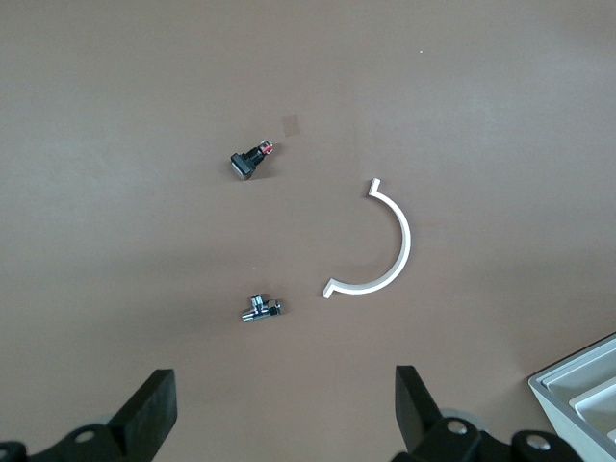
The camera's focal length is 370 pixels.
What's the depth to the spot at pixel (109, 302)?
59.2 cm.
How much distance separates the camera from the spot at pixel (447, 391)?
60.5 cm.
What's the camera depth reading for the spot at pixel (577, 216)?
56.3 cm.
